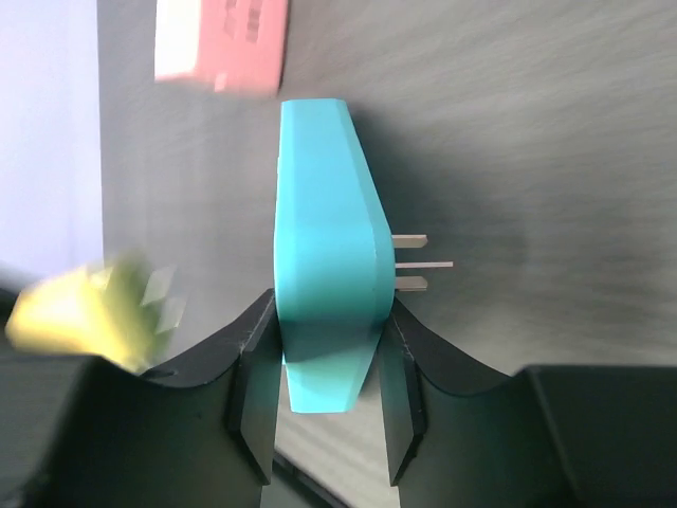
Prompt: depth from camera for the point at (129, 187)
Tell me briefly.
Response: 51.3 cm or so.

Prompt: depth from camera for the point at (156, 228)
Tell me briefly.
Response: 44.3 cm or so.

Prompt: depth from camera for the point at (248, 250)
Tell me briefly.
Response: 29.5 cm or so.

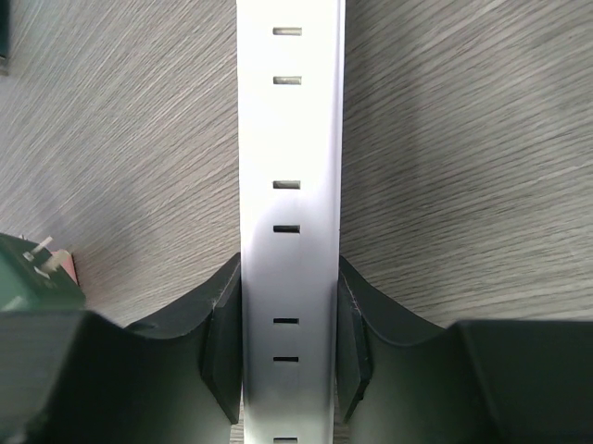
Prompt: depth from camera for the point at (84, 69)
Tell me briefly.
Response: 28.3 cm or so.

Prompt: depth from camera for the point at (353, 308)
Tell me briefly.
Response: 9.1 cm or so.

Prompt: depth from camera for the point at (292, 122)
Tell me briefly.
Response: 10.2 cm or so.

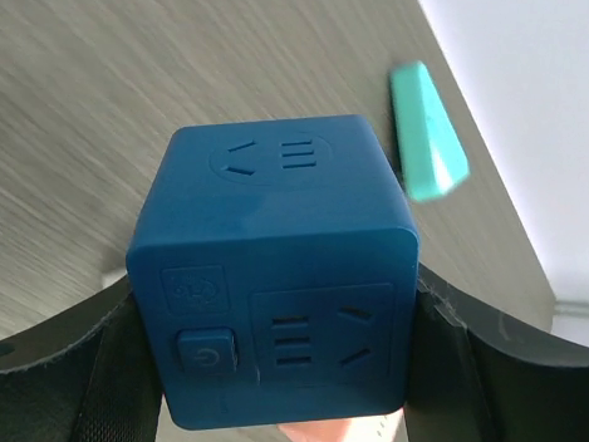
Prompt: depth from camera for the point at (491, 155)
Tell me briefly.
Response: 70.4 cm or so.

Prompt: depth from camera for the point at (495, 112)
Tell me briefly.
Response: 63.8 cm or so.

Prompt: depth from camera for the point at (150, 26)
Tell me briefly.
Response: 28.0 cm or so.

